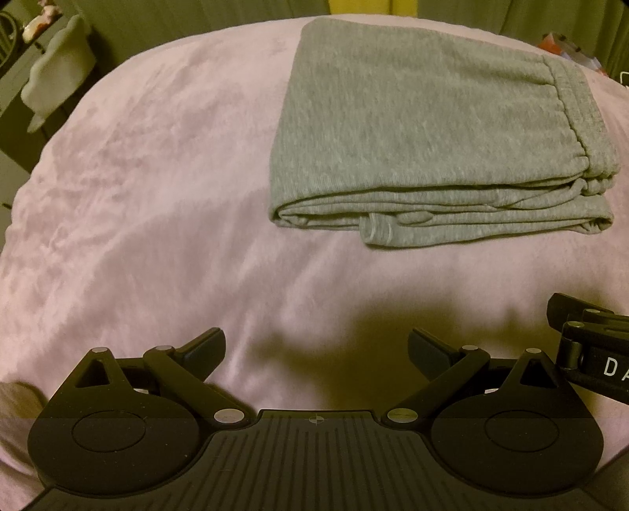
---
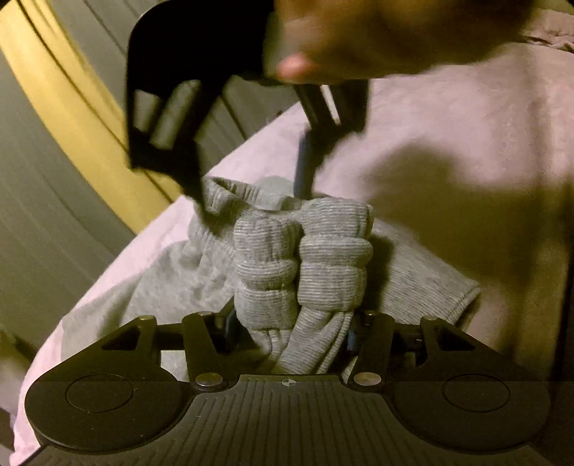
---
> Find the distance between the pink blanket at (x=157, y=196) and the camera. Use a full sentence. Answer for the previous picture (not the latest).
The camera sees the pink blanket at (x=157, y=196) at a depth of 370 millimetres.
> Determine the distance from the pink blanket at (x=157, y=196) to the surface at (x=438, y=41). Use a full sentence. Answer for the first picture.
The distance separating the pink blanket at (x=157, y=196) and the surface at (x=438, y=41) is roughly 480 millimetres.
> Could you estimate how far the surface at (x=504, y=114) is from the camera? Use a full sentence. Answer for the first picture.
Along the camera's viewing axis, the surface at (x=504, y=114) is 289 millimetres out.
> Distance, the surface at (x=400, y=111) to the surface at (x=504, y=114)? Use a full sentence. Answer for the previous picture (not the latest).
The estimated distance from the surface at (x=504, y=114) to the surface at (x=400, y=111) is 149 millimetres.
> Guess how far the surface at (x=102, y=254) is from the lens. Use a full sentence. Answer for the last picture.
The depth of the surface at (x=102, y=254) is 1093 millimetres.
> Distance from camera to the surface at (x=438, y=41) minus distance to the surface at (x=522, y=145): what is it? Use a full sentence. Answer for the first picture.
The front-to-back separation from the surface at (x=522, y=145) back to the surface at (x=438, y=41) is 42 millimetres.
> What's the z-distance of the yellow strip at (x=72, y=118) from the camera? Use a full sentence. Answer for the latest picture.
The camera sees the yellow strip at (x=72, y=118) at a depth of 779 millimetres.
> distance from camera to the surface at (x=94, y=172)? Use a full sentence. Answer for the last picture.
Seen from the camera, the surface at (x=94, y=172) lies at a depth of 930 millimetres.
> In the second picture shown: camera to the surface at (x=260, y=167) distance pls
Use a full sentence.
Along the camera's viewing axis, the surface at (x=260, y=167) is 409 millimetres out.
